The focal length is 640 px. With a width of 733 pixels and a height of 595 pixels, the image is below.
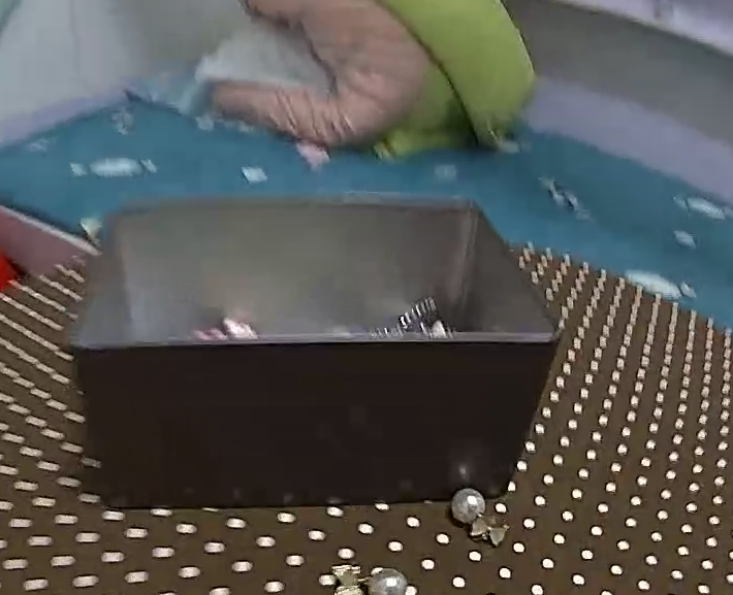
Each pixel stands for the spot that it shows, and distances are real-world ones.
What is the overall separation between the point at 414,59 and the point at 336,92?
182 mm

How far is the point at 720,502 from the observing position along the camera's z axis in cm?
22.6

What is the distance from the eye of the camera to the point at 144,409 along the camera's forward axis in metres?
0.172

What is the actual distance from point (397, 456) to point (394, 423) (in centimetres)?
1.4

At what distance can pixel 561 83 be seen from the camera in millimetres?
1610

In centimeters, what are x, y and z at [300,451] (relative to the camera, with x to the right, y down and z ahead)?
(-2.0, 4.7, 18.9)

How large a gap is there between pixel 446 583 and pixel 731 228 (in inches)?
55.73

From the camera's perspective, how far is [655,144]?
5.012ft

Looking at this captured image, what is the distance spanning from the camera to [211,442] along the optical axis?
0.182m

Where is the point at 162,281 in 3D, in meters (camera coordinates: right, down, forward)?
(-0.083, -0.008, 0.252)

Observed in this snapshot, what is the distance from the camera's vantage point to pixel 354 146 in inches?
52.82

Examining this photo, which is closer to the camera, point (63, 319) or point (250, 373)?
point (250, 373)

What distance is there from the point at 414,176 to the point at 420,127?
16.4 cm

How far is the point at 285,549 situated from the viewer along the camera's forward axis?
7.36 inches

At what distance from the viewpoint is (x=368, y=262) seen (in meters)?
0.265

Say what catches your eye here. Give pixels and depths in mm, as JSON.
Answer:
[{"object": "dark box", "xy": [313, 424], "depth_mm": 184}, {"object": "teal bedspread", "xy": [597, 218], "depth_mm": 1202}]

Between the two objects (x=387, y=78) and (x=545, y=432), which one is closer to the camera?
(x=545, y=432)
